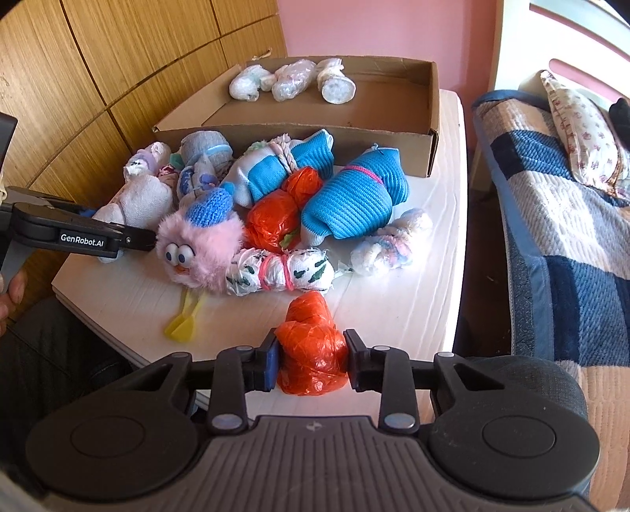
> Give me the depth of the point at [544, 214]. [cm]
36.6cm
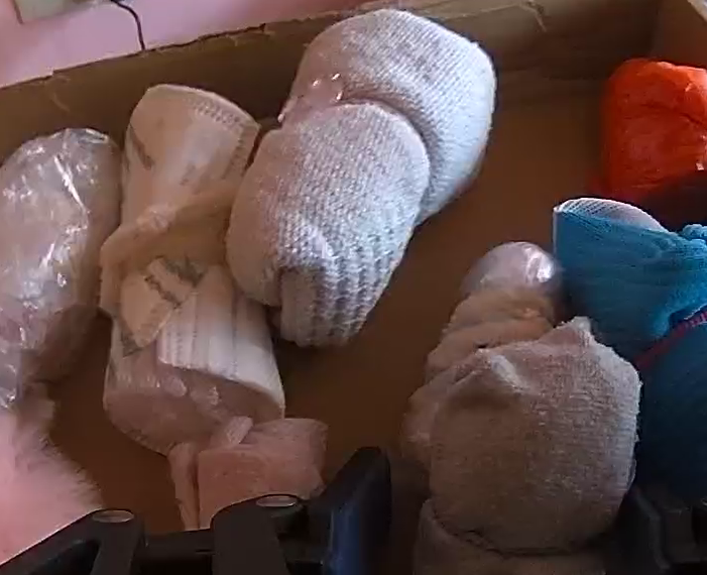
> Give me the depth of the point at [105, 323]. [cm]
19.2cm
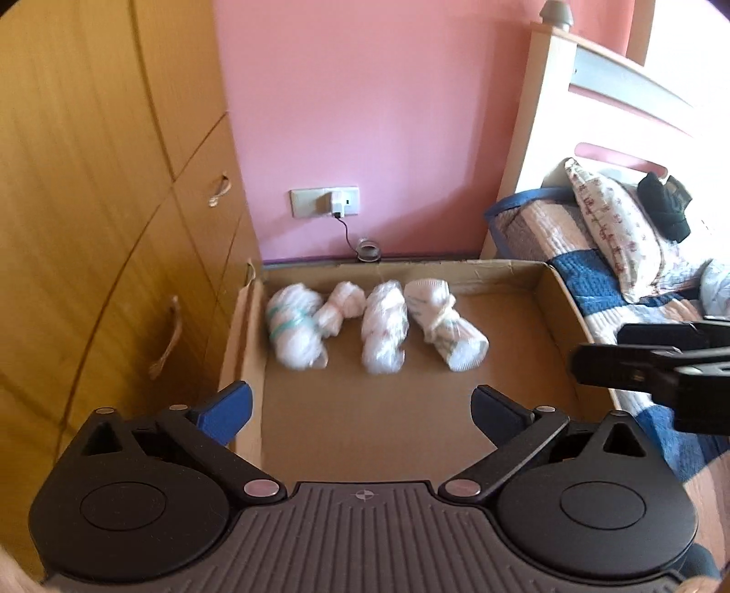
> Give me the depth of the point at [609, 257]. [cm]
60.1cm
